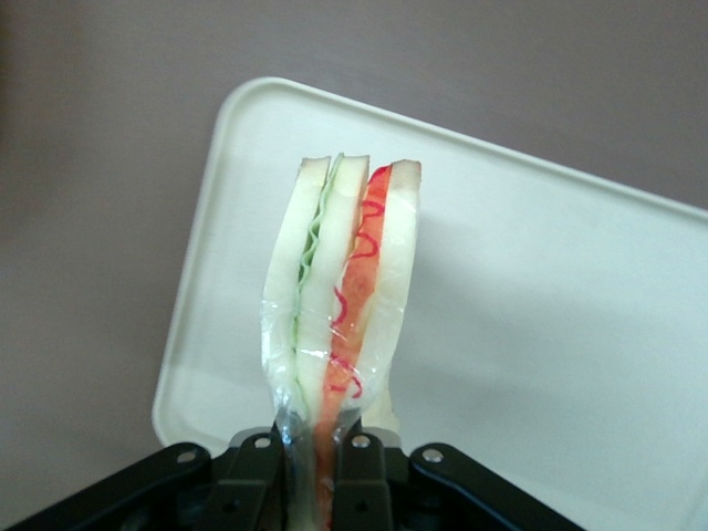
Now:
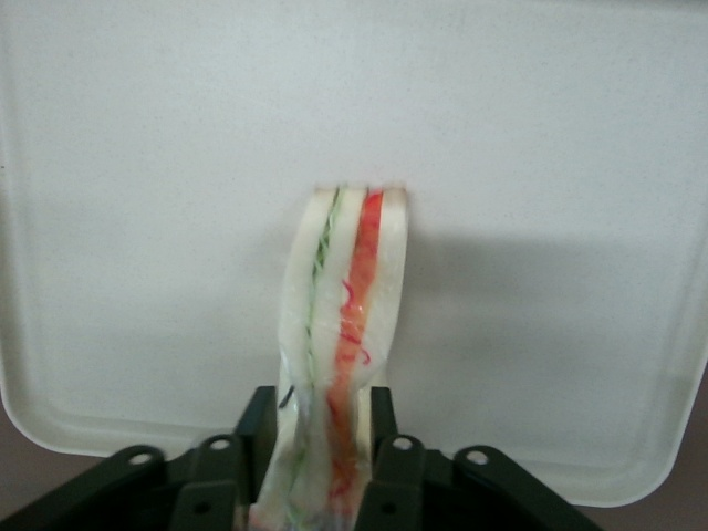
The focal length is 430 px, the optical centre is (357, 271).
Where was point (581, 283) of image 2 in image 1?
[642, 429]
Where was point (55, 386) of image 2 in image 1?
[195, 403]
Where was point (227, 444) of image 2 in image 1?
on the gripper
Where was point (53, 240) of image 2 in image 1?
[234, 294]
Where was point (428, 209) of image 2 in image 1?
[536, 344]
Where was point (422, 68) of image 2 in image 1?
[559, 242]
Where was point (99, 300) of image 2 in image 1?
[253, 347]
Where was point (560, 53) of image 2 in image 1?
[668, 258]
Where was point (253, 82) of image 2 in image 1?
[428, 220]
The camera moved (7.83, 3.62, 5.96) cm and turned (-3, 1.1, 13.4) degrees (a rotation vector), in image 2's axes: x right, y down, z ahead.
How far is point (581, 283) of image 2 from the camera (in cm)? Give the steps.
Same point in image 1: (642, 429)
Lens distortion: small
With the camera's turn undone = (642, 429) rotated by (3, -1.1, -13.4) degrees = (652, 335)
Shift in x = 652 - 581 = 71 px
Pixels from centre = 652 - 357 = 295 px
Depth = (focal length × move right - pixels from centre × move ahead) / shift = (430 × 7.83 - 295 × 5.96) / 71 = (3366.9 - 1758.2) / 71 = 1608.7 / 71 = 22.7 cm
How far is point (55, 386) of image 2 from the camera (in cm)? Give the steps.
Same point in image 1: (195, 403)
Lens distortion: small
With the camera's turn undone = (195, 403) rotated by (3, -1.1, -13.4) degrees = (221, 414)
Shift in x = 221 - 55 = 166 px
Pixels from centre = 221 - 357 = -136 px
Depth = (focal length × move right - pixels from centre × move ahead) / shift = (430 × 7.83 - (-136) × 5.96) / 166 = (3366.9 - (-810.56)) / 166 = 4177.46 / 166 = 25.2 cm
